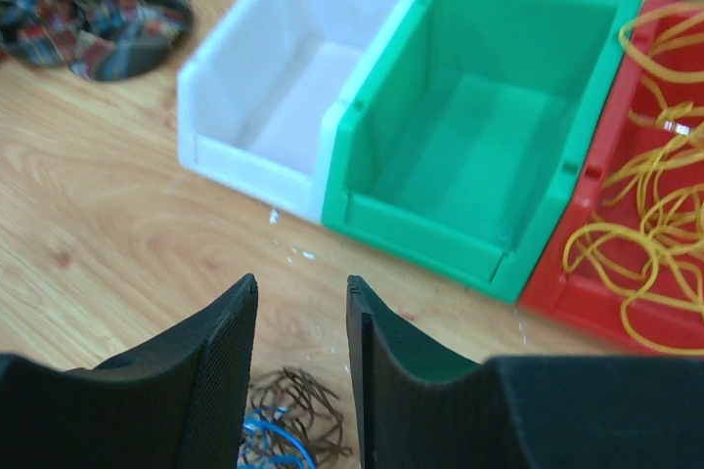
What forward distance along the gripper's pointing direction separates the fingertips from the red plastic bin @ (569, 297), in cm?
2.9
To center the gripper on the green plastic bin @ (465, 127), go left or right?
right
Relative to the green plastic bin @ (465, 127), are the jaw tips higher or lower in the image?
lower
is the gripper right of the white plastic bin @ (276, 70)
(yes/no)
yes
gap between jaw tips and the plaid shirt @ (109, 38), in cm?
38.6
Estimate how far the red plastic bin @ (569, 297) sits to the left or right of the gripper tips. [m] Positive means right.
0.130
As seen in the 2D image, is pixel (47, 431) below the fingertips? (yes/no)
yes
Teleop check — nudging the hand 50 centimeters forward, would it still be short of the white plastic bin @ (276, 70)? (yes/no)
no
